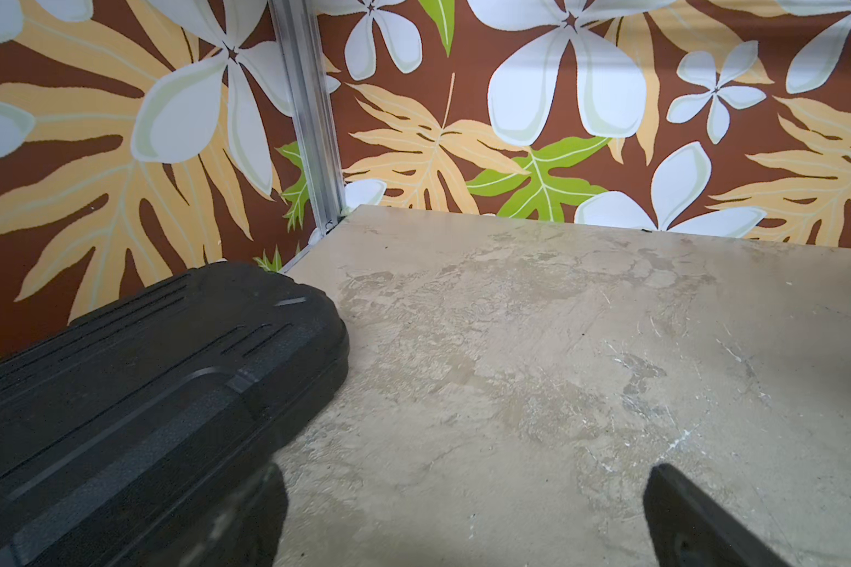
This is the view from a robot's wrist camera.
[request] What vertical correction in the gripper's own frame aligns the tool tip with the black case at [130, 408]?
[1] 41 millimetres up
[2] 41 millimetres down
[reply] 2
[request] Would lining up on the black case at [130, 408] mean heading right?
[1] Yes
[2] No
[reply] 2
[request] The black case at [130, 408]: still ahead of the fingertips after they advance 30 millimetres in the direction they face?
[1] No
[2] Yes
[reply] 2
